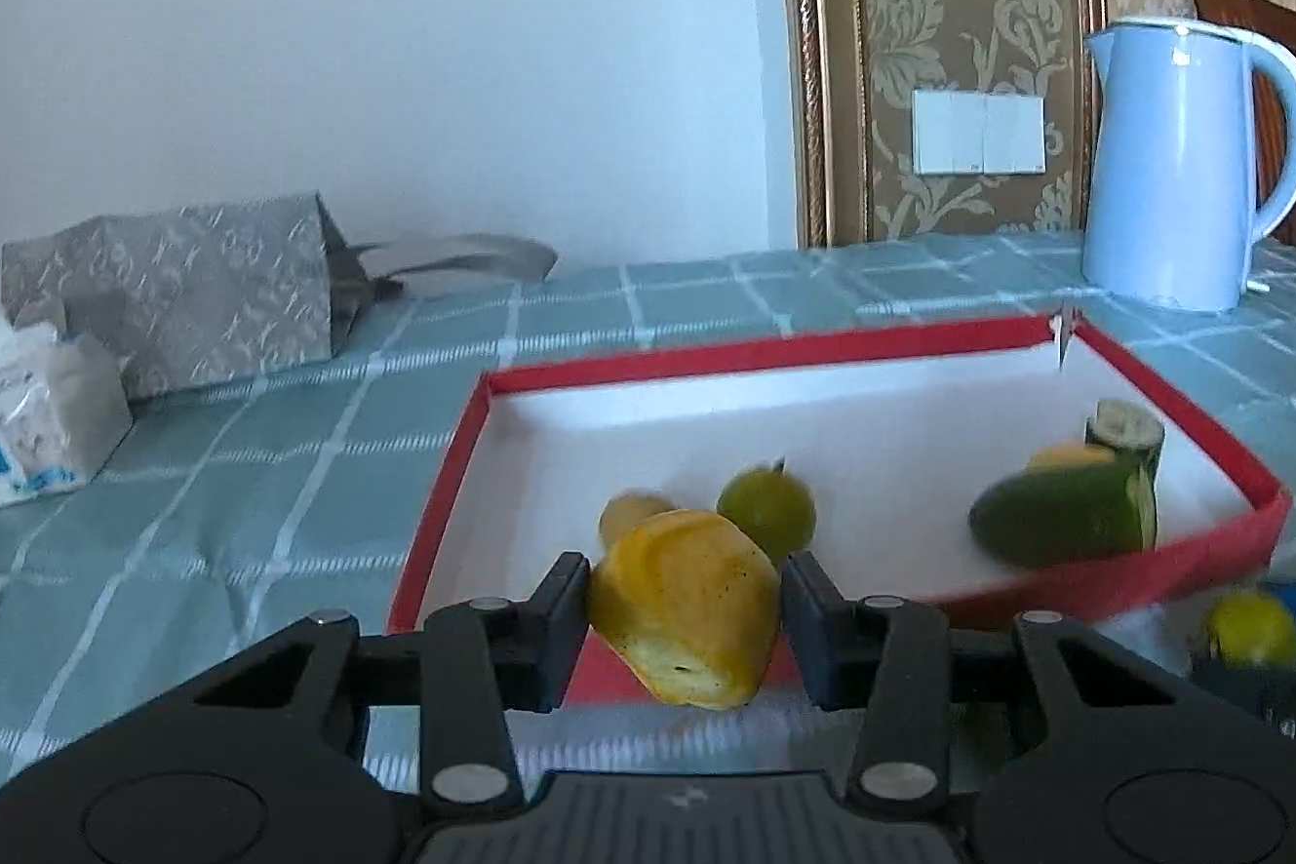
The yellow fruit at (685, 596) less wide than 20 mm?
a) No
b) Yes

a)

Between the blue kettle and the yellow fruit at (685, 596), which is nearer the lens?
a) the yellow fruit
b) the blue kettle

a)

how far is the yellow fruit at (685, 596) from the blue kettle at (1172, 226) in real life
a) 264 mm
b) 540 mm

b)

